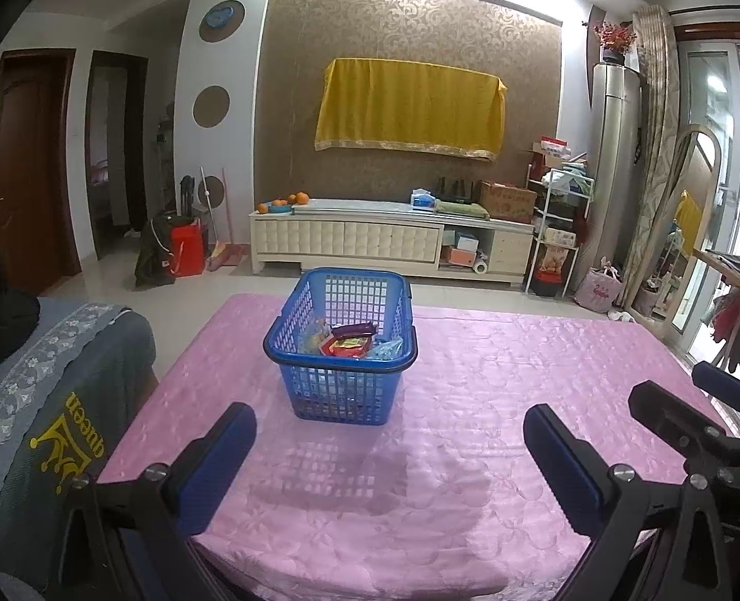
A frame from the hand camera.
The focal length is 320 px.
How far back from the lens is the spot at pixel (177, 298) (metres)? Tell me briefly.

1.57 m, roughly.

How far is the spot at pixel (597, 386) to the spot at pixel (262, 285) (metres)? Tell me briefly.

approx 1.69 m

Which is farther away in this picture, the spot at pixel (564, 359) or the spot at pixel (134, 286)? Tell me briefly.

The spot at pixel (134, 286) is further away.

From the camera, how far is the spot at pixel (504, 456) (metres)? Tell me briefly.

0.35 m from the camera.

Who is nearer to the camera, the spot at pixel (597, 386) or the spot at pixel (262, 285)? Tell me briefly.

The spot at pixel (597, 386).

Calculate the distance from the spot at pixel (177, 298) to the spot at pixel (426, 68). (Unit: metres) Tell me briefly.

2.01 m or so.

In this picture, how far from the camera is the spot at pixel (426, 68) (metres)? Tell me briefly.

The camera is 1.54 m from the spot at pixel (426, 68).

